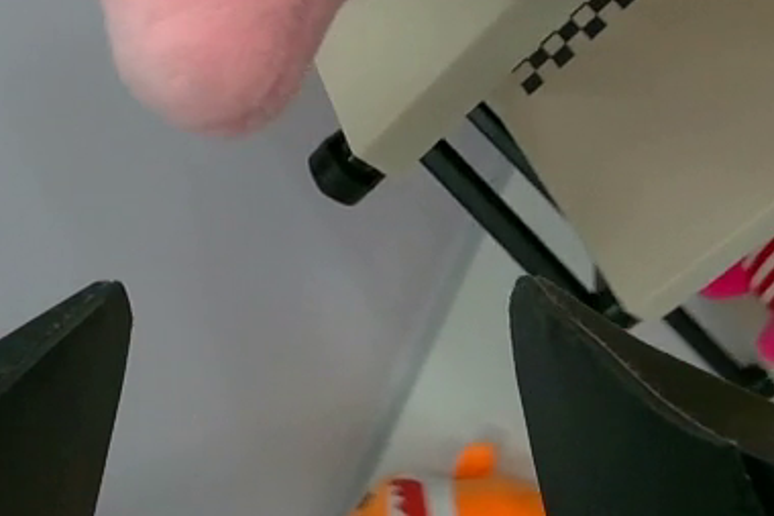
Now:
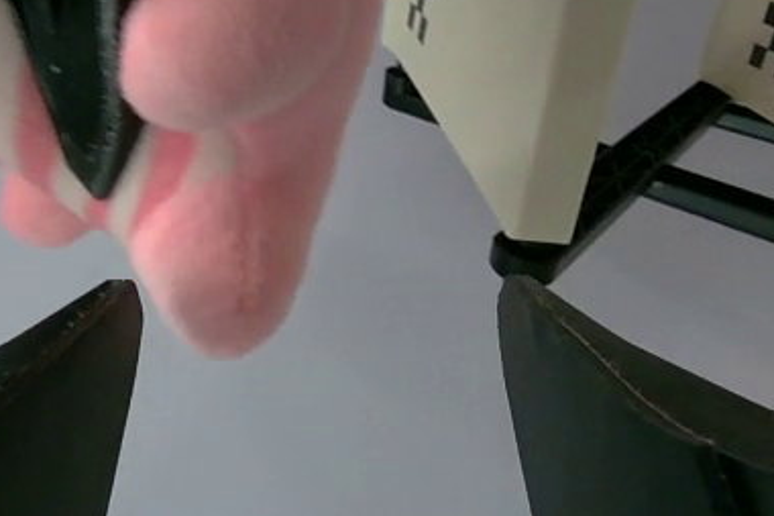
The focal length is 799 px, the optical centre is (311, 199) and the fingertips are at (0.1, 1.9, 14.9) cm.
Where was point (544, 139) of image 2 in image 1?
[446, 78]
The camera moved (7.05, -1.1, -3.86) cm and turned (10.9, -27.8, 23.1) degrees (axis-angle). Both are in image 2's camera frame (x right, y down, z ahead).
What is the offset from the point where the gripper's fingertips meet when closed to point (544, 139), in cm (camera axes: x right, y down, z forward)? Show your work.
In image 1: (446, 78)
Lens distortion: small
With the camera's turn undone = (446, 78) rotated by (-10.9, 27.8, -23.1) degrees = (857, 80)
Disparity in x = 857 - 544 = 313 px
Pixels from centre = 857 - 311 = 546 px
Depth = (focal length * move right - pixels from centre * move ahead) / disparity = (799 * 7.05 - 546 * (-3.86)) / 313 = (5632.95 - (-2107.56)) / 313 = 7740.51 / 313 = 24.7 cm
Right of the camera = (x - centre x) * depth / focal length = (544 - 311) * 24.7 / 799 = 7.2 cm
Down from the camera = (y - centre y) * depth / focal length = (139 - 199) * 24.7 / 799 = -1.9 cm
From the fingertips = (right, down, depth) - fingertips = (7.2, -1.9, 24.7) - (0.1, 1.9, 14.9) = (7.1, -3.8, 9.8) cm
Between the fingers? no
